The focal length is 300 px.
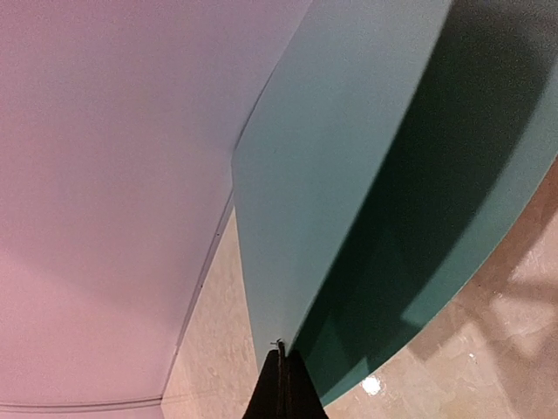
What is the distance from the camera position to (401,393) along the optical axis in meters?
0.158

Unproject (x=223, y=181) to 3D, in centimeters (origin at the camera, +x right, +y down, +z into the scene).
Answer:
(-7.4, -3.6, 38.1)

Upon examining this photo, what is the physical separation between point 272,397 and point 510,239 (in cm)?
13.4

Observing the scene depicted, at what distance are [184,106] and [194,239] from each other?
20.3 centimetres

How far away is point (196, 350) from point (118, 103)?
40.7cm

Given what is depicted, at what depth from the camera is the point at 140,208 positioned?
0.354m

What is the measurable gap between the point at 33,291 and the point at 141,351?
0.308m

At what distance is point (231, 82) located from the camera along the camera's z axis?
30.1 cm

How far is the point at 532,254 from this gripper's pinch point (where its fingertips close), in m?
0.126

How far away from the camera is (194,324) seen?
472 mm

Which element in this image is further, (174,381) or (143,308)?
(174,381)

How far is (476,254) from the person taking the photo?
108 mm

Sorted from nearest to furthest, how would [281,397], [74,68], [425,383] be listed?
[281,397]
[425,383]
[74,68]

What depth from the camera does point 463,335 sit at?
0.133m

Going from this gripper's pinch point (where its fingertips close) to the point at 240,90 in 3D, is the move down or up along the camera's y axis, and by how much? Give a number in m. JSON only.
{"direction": "up", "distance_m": 0.184}

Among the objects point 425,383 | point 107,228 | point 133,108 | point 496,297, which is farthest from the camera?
point 107,228

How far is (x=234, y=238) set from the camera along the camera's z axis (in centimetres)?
36.1

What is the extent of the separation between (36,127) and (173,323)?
452 millimetres

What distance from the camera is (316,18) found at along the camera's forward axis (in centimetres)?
24.3

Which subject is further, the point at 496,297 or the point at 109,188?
the point at 109,188

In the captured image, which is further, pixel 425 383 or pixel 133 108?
pixel 133 108

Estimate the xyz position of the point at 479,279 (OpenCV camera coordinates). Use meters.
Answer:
(0.105, 0.038, 0.131)

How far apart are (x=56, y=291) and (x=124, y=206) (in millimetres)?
217

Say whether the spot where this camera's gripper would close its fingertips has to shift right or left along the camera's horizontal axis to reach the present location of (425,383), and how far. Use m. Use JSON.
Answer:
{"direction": "right", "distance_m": 0.088}

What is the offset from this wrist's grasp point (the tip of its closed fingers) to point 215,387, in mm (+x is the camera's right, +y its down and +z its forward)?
(-101, 222, 303)

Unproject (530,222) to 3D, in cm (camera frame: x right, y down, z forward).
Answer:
(12.3, 0.7, 11.0)

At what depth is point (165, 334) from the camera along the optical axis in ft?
1.859
